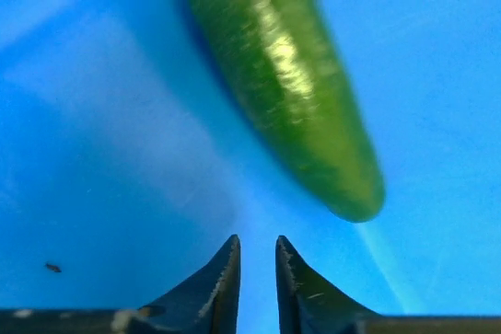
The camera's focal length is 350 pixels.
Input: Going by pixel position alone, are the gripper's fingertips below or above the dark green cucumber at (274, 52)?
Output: Below.
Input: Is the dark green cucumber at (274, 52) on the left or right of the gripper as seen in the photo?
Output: Right.
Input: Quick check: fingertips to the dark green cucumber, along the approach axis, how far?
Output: 5.4 centimetres.
